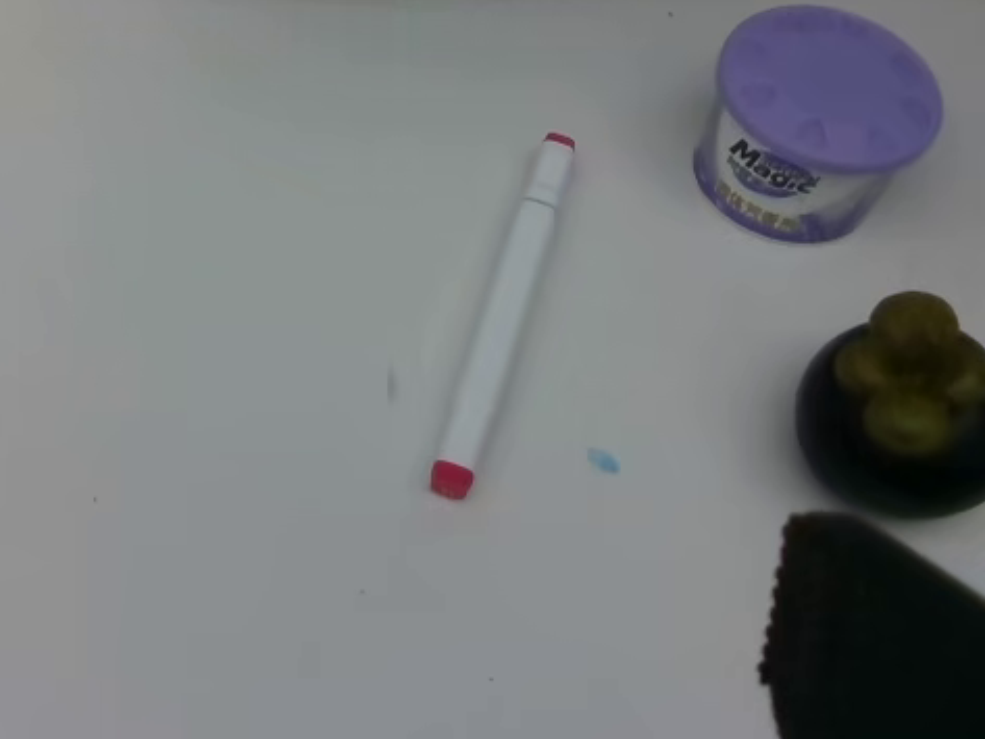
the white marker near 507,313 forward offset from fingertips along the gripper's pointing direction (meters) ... 0.39
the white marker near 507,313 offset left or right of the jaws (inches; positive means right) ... 3
